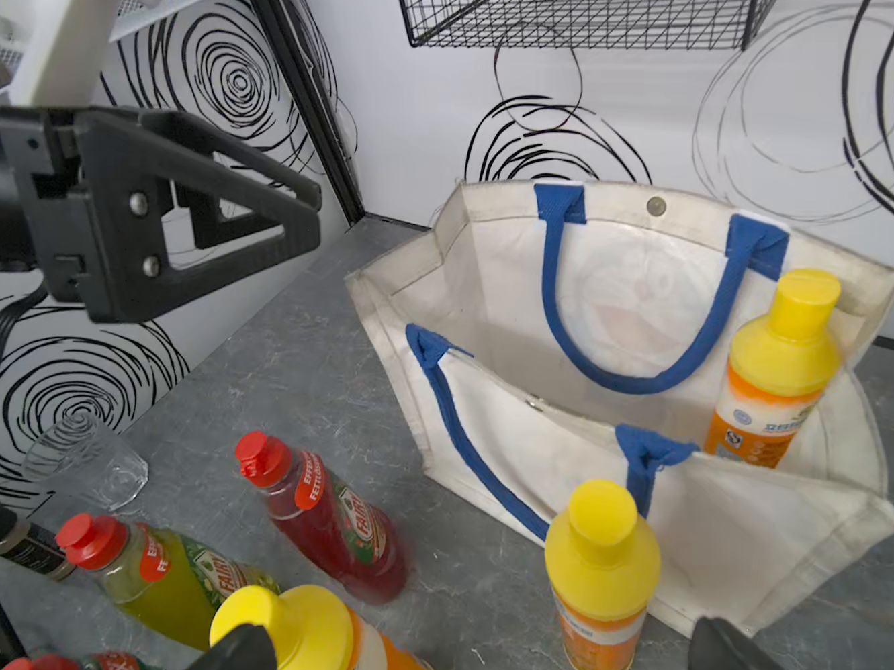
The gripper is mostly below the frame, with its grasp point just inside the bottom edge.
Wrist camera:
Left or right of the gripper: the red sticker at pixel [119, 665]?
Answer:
left
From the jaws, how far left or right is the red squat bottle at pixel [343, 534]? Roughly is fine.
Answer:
left: 107mm
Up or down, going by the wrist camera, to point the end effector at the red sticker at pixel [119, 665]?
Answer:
down
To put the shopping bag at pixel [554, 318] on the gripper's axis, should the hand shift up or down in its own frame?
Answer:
down
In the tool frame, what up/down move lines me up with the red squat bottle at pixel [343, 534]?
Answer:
down: 160mm
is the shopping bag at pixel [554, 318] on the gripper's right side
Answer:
yep
